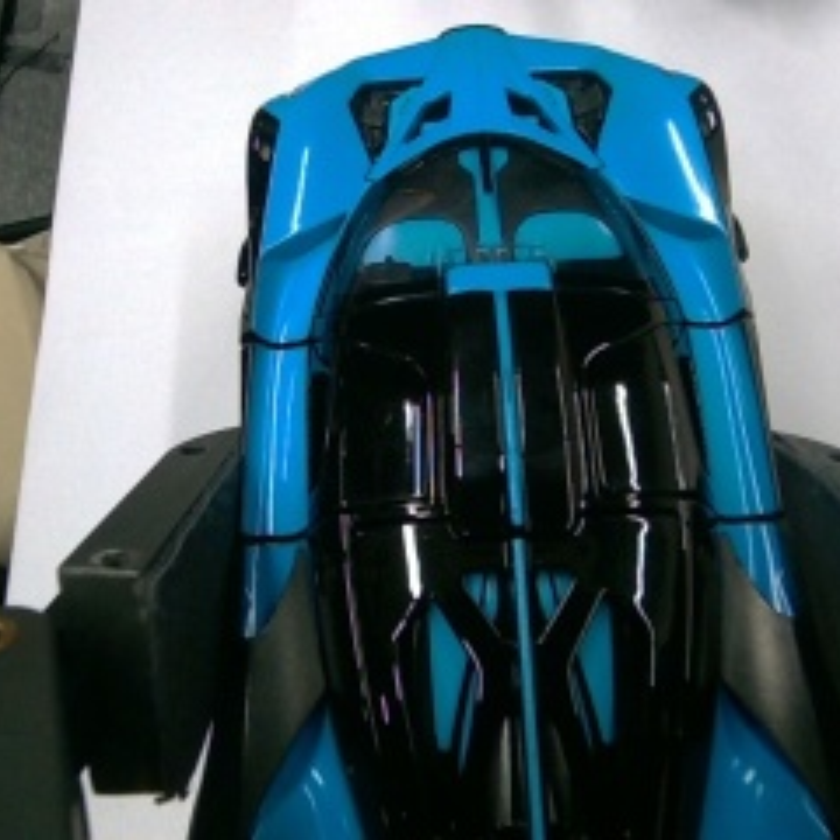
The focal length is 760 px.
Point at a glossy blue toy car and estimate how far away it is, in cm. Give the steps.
Location: (509, 502)
Edge pixels: (246, 432), (768, 432)
Span in pixels = 768 − 246 = 522 px
Physical span ≈ 5.6 cm
Depth = focal length × physical span ÷ span in pixels = 760 × 5.6 ÷ 522 = 8.2 cm
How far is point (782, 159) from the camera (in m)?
0.160
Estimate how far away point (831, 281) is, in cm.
14.8
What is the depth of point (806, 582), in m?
0.079
